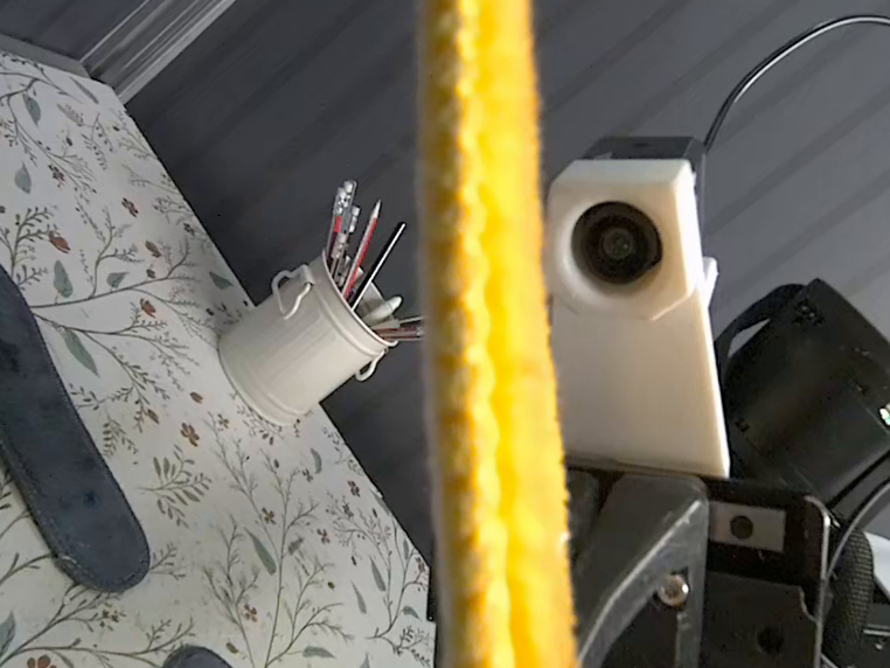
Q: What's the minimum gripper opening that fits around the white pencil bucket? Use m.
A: 0.112 metres.
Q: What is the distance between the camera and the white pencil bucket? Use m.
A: 0.609 metres.
